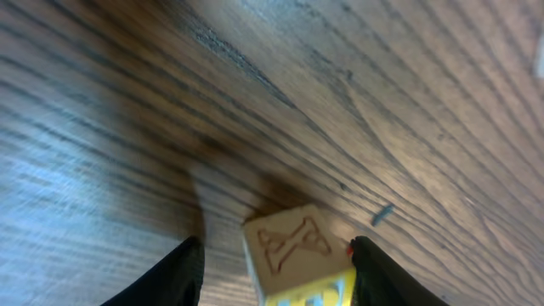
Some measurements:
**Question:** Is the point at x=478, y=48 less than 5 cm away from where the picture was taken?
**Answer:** nope

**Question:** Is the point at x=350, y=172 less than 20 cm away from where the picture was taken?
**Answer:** yep

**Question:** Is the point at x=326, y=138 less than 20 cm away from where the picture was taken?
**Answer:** yep

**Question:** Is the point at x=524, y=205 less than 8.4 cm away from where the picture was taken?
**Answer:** nope

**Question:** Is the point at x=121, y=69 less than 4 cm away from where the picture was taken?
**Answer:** nope

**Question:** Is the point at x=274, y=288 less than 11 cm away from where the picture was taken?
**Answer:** yep

